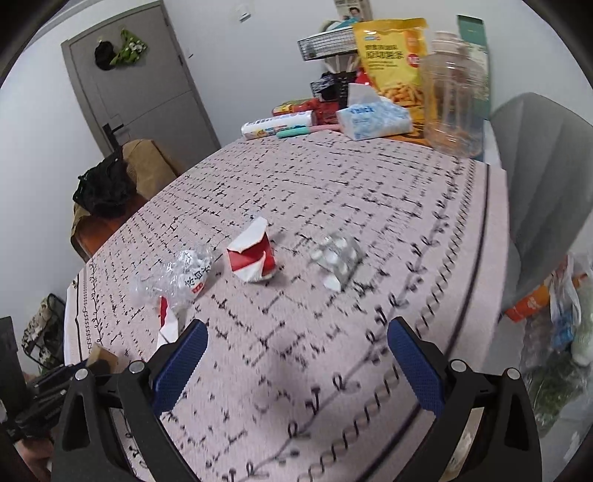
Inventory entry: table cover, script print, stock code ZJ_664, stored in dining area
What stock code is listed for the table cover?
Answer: ZJ_664
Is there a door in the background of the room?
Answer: Yes, there is a grey door at the back on the left.
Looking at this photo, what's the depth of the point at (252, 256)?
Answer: Its depth is about 233 mm.
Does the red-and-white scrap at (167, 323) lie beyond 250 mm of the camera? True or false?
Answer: false
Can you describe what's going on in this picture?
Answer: A two-fingered gripper with blue pads is held over a table with a script-patterned cloth, where crumpled wrappers and a blister pack lie in front of a yellow bag, a clear jar and other household items.
